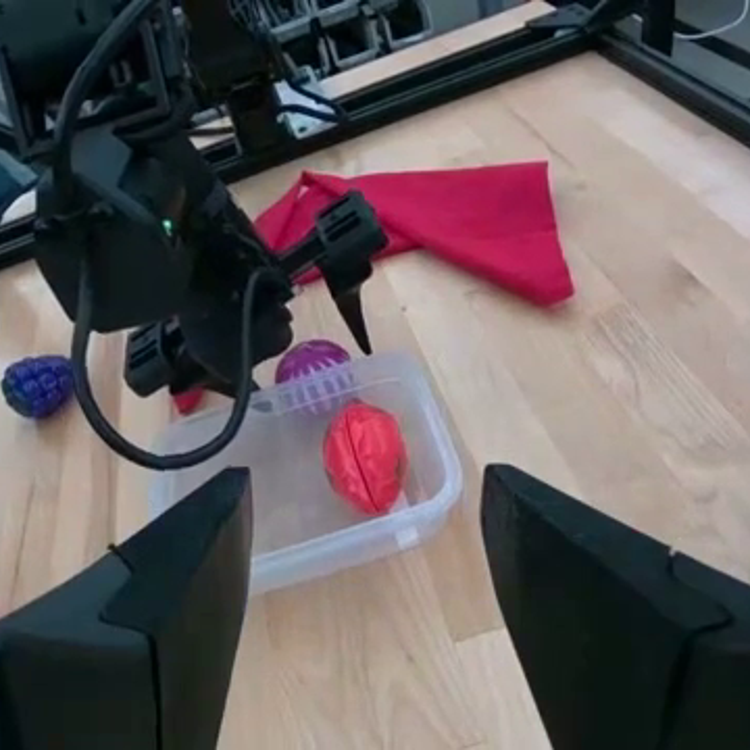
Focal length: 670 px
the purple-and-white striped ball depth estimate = 0.427m
